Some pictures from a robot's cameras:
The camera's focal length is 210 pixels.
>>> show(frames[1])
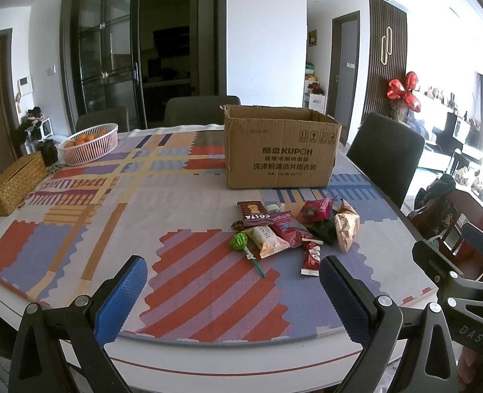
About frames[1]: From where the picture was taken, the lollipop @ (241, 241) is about 29.6 cm away.
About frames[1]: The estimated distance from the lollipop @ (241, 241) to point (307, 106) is 381.7 cm.
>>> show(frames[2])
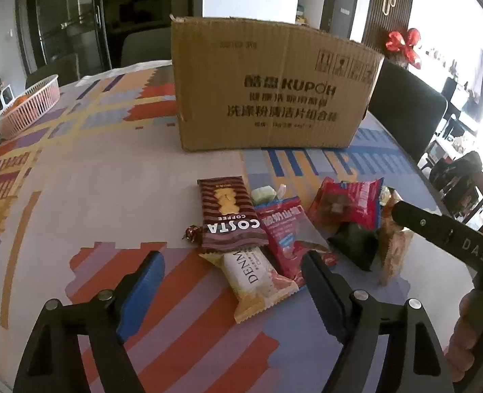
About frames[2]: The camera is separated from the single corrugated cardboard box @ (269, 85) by 18.5 cm.
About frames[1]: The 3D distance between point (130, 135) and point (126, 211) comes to 54.2 cm.
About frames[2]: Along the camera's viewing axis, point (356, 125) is 23.6 cm out.
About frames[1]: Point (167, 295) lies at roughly 23.7 cm from the camera.
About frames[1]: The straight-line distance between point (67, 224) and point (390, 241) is 65.1 cm.
